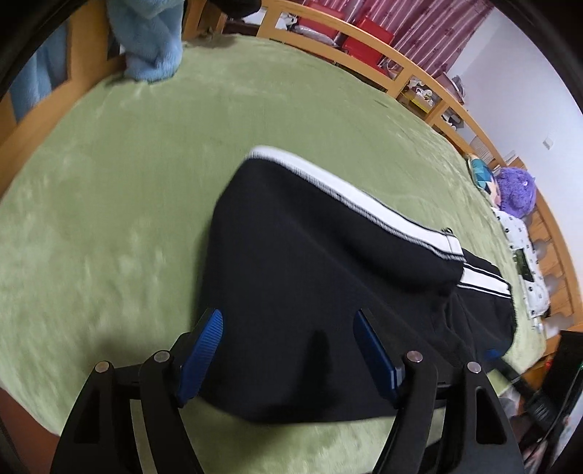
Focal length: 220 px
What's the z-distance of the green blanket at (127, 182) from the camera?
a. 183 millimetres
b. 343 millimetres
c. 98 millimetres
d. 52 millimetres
a
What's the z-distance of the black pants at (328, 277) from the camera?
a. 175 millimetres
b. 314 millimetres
a
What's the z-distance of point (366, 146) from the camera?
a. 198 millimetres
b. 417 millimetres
b
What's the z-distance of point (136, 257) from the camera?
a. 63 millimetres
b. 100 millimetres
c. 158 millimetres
c
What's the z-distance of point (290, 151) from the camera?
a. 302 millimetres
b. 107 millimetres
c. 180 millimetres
a
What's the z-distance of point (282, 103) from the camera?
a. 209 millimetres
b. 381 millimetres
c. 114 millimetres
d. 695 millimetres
b
